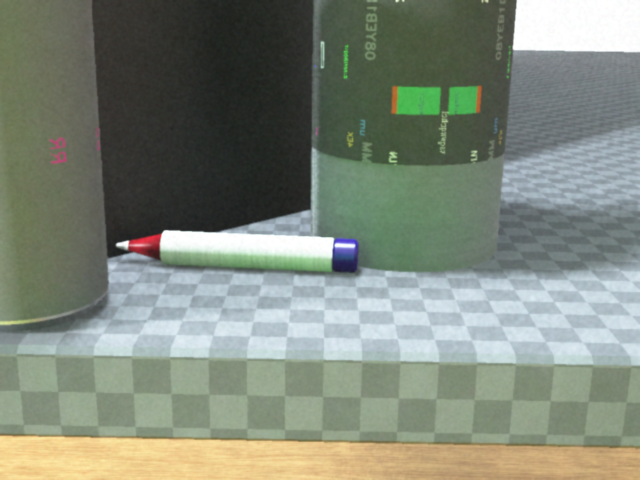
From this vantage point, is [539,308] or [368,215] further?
[368,215]

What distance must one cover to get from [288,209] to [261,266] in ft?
0.258

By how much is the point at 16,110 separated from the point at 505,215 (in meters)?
0.231

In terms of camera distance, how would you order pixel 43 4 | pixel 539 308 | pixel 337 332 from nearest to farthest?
pixel 43 4
pixel 337 332
pixel 539 308

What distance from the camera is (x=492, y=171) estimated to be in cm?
31.1

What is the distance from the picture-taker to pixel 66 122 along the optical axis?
240mm

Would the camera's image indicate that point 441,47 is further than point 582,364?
Yes

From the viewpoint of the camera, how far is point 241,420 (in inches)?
9.70

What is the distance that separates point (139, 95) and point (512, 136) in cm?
34.2

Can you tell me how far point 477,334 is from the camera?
0.254m

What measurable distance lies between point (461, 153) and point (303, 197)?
105mm

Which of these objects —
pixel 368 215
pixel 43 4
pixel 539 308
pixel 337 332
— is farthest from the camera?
pixel 368 215

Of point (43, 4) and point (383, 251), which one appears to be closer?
point (43, 4)

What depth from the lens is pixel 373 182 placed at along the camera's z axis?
0.988ft

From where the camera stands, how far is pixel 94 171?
25.5cm

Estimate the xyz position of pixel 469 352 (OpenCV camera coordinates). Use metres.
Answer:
(0.043, 0.033, 0.242)

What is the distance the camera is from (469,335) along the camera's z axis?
25.4cm

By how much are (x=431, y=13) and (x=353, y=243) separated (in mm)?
84

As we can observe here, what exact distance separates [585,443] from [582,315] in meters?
0.043

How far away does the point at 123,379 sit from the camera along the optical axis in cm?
24.3

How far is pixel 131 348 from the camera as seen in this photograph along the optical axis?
24.2 cm

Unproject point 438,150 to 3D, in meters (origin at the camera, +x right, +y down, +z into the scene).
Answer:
(0.042, -0.032, 0.295)

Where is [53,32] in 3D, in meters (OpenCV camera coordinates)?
(-0.073, -0.057, 0.231)
